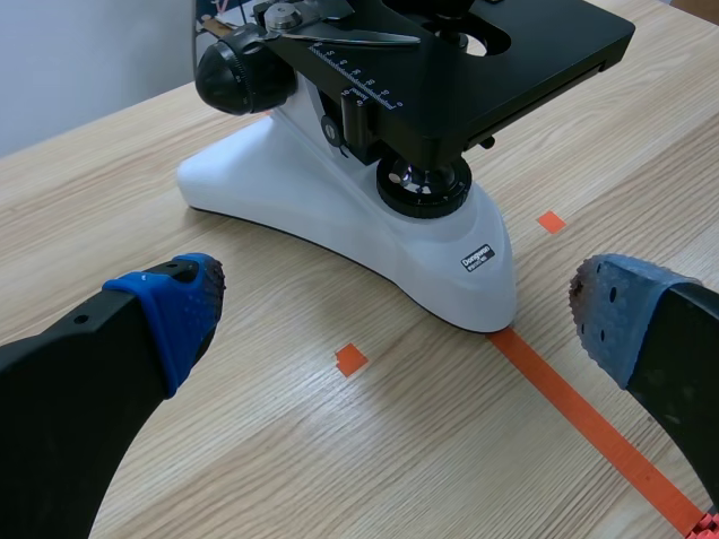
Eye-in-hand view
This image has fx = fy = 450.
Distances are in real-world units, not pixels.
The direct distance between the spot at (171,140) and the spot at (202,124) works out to 0.037 m.
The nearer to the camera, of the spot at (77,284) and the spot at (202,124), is the spot at (77,284).
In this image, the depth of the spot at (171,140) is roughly 0.457 m.
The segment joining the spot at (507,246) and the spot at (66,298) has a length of 0.341 m.
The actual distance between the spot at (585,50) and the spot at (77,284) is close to 0.386 m.
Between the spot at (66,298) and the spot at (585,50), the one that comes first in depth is the spot at (585,50).
